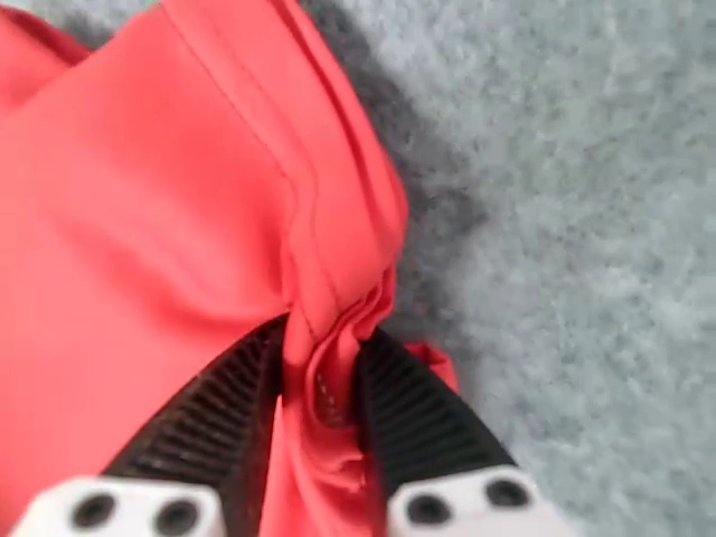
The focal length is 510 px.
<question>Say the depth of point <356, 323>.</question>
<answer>11.6cm.</answer>
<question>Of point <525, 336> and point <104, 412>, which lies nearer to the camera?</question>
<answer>Point <525, 336>.</answer>
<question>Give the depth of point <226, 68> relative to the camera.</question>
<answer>10.9cm.</answer>
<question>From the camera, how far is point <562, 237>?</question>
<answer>11.3cm.</answer>
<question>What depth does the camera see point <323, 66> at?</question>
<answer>10.3cm.</answer>
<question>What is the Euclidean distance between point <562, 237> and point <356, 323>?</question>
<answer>5.0cm.</answer>
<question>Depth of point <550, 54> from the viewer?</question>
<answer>10.2cm.</answer>
